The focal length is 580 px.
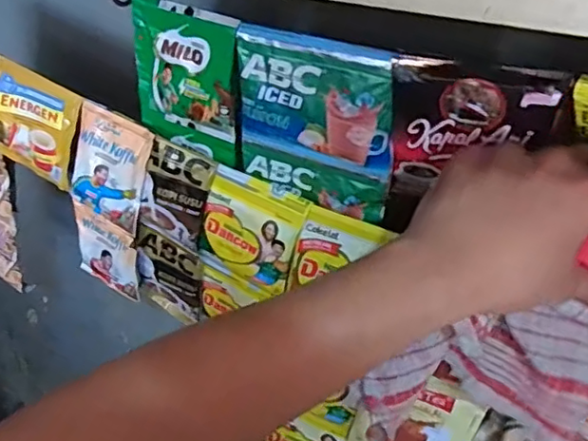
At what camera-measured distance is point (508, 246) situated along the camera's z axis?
12.49 inches

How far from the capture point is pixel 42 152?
0.528m

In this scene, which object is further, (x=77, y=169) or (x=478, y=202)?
(x=77, y=169)

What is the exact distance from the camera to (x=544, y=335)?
15.46 inches

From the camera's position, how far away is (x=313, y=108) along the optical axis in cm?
40.6

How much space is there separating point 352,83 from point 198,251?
0.711 ft

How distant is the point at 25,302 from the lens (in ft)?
3.438

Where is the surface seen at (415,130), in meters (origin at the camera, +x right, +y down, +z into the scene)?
(0.072, -0.056, 0.386)

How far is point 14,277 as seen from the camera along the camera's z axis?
2.262 ft

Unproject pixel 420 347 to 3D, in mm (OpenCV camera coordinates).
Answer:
(77, 81, 390)

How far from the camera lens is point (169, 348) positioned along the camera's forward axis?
29.5 centimetres

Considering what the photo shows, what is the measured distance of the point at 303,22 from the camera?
21.87 inches

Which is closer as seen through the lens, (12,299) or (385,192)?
(385,192)

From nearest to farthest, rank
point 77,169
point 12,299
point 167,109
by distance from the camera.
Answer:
point 167,109, point 77,169, point 12,299

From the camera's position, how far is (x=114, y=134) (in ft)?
1.606

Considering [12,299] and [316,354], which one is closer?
[316,354]

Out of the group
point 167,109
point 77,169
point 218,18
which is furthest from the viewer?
point 77,169

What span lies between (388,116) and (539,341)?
0.167m

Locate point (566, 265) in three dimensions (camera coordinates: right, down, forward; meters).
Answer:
(0.136, 0.024, 0.333)

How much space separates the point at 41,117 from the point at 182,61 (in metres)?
0.180

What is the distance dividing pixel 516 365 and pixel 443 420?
109 millimetres

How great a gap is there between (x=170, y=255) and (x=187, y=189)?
0.092m

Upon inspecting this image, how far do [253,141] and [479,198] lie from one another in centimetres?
18.5
